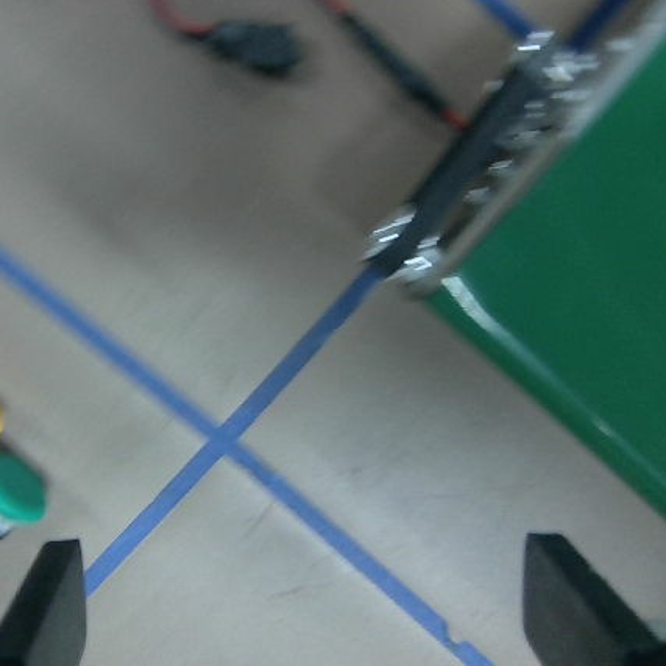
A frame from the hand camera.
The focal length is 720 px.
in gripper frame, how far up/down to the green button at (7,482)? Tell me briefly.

It's 4.6 centimetres down.

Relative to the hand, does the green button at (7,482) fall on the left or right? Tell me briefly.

Left, I think.

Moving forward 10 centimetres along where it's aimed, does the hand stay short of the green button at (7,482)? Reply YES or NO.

YES

